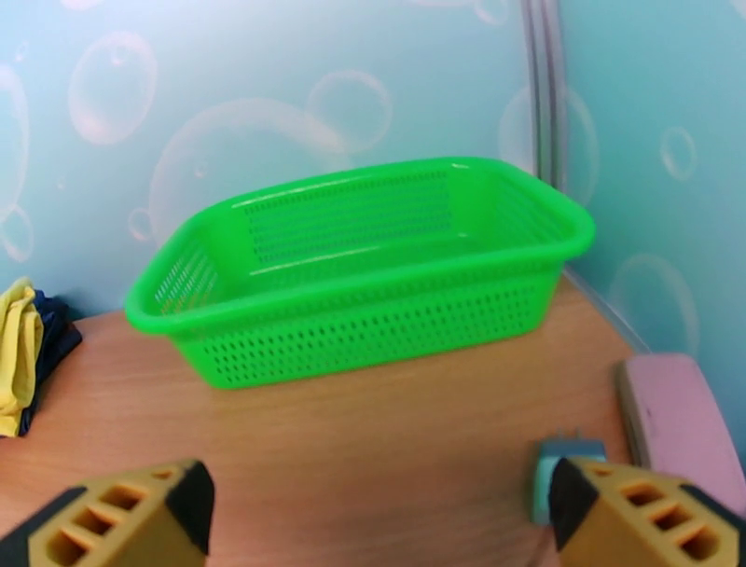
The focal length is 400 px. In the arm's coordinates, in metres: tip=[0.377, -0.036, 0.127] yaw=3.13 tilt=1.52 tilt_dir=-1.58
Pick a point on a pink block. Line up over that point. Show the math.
Pink block: pixel (677, 432)
Going straight down, the gripper lands: below the image
Offset right in the image ≈ 0.161 m
Offset up in the image ≈ 0.047 m
Image right, in the arm's axes = (cos(yaw), sin(yaw)) = (cos(3.13), sin(3.13)) = (-1.000, 0.012)
Image up, in the arm's axes = (-sin(yaw), cos(yaw)) = (-0.012, -1.000)
Move = offset right × image right + offset up × image up = 0.161 × (-1.000, 0.012) + 0.047 × (-0.012, -1.000) = (-0.162, -0.045) m
New position = tip + move = (0.377, -0.036) + (-0.162, -0.045) = (0.215, -0.081) m
Length of the move = √((-0.162)² + (-0.045)²) = 0.168 m
Lined up to begin with (within 0.02 m)? 0.168 ≥ 0.02, so no
